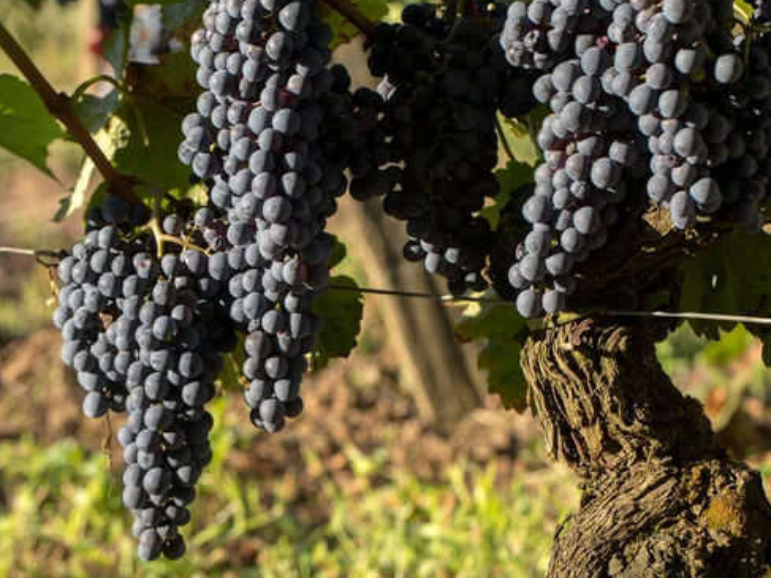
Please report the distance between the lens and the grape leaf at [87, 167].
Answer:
1061 mm
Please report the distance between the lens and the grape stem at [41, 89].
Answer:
979 mm
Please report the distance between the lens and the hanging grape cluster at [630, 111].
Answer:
801 mm
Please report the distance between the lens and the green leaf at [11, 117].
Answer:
1117 mm
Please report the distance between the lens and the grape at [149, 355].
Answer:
895 mm
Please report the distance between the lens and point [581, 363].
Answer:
904 mm
